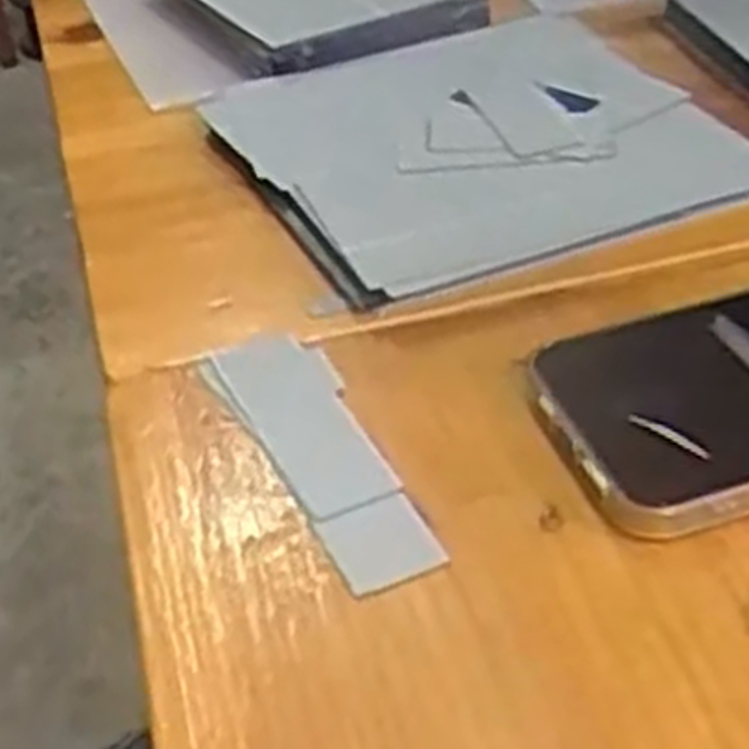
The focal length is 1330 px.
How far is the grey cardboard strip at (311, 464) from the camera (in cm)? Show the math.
Edges: (248, 342), (409, 580)
Actual size: about 8.0 cm
Size in pixels = sqrt((409 - 248)^2 + (580 - 342)^2) = 287 px
Distance from the camera = focal length * actual size / size in pixels = 1330 * 8.0 / 287 = 37.1 cm
